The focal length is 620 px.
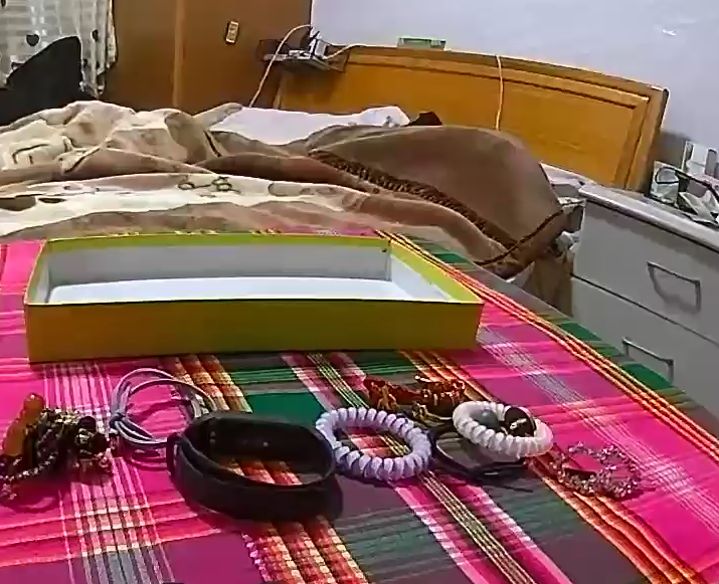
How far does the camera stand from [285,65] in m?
2.233

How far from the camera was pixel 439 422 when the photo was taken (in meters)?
0.308

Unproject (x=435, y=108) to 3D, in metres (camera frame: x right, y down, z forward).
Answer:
(0.243, -0.556, 1.797)

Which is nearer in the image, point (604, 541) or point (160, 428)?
point (604, 541)

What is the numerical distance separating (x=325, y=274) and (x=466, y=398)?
20.7 centimetres

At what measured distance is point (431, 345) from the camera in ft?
1.309

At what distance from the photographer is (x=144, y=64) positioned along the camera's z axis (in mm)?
2301

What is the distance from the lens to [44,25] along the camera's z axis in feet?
7.847

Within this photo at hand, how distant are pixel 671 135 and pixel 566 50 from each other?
36.9 cm

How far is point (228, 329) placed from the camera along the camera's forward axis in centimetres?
34.3

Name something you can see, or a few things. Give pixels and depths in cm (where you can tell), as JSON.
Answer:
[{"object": "black band", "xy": [251, 464]}, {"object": "open yellow box", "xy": [251, 327], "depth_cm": 34.8}, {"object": "lilac coil bracelet", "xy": [374, 444]}, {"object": "white coil bracelet", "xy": [492, 432]}]

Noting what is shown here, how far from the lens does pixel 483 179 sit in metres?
1.119

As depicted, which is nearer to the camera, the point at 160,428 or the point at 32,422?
the point at 32,422

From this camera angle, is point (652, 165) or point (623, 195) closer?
point (623, 195)

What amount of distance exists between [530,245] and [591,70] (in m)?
0.768

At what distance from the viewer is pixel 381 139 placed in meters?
1.247

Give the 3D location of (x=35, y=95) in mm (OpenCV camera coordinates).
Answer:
(-1295, -907, 2288)

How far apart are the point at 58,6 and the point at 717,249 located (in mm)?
2699
